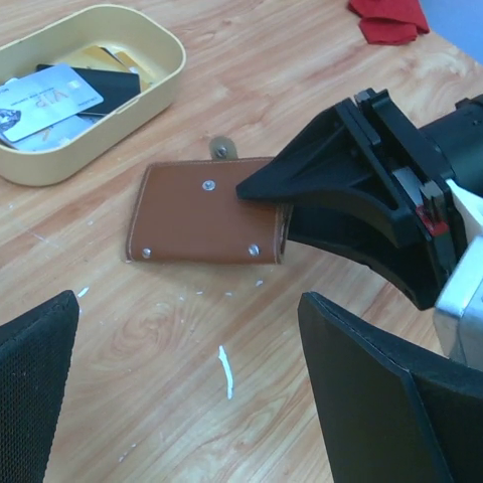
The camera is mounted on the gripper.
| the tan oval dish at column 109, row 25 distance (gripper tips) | 0.330 metres |
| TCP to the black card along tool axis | 0.258 metres |
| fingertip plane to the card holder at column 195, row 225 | 0.114 metres |
